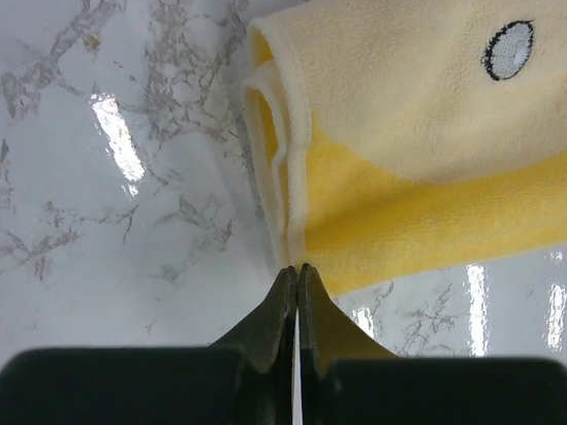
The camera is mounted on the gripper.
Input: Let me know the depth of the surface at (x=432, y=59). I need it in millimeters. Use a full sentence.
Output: In this image, the depth of the surface at (x=432, y=59) is roughly 141 mm.
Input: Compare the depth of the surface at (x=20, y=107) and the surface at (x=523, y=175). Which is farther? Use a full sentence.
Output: From the camera's viewpoint, the farther of the surface at (x=20, y=107) and the surface at (x=523, y=175) is the surface at (x=523, y=175).
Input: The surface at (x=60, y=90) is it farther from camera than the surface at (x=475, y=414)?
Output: Yes.
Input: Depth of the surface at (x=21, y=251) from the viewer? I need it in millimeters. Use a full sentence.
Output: From the look of it, the surface at (x=21, y=251) is 157 mm from the camera.
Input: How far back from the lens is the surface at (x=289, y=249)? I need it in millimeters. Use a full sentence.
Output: The distance between the lens and the surface at (x=289, y=249) is 160 mm.
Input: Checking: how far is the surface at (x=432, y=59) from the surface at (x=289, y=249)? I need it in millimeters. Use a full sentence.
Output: Taking depth into account, the surface at (x=432, y=59) and the surface at (x=289, y=249) are 87 mm apart.
